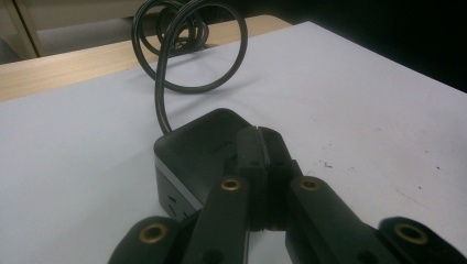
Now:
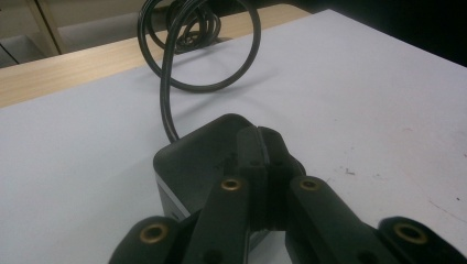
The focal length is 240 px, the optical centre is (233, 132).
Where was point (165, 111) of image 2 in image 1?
[160, 107]
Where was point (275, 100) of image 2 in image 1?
[260, 102]
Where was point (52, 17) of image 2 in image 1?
[31, 19]
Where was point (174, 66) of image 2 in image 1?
[167, 67]
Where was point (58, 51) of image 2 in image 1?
[37, 54]
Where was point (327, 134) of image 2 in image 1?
[308, 132]
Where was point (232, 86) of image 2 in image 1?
[221, 88]
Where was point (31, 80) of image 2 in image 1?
[20, 79]
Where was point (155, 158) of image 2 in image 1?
[155, 145]
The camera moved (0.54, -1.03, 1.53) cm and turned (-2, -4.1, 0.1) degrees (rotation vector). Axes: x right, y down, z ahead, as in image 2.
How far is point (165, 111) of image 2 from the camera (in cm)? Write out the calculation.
Same point in image 1: (160, 107)
Lens distortion: small
With the camera's turn undone = (160, 107) rotated by (2, 4.1, -0.1) degrees = (178, 99)
Disparity in x = 178 − 165 = 13 px
Pixels from centre = 178 − 233 = -55 px
Depth = (focal length × move right − pixels from centre × move ahead) / disparity = (240 × 0.54 − (-55) × 1.53) / 13 = (129.6 − (-84.15)) / 13 = 213.75 / 13 = 16.4 cm
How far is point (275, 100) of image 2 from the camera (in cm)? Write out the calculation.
Same point in image 1: (260, 102)
Lens distortion: small
With the camera's turn undone = (260, 102) rotated by (2, 4.1, -0.1) degrees = (278, 93)
Disparity in y = 93 − 100 = -7 px, too small to triangulate
Estimated depth ≈ 24.8 cm
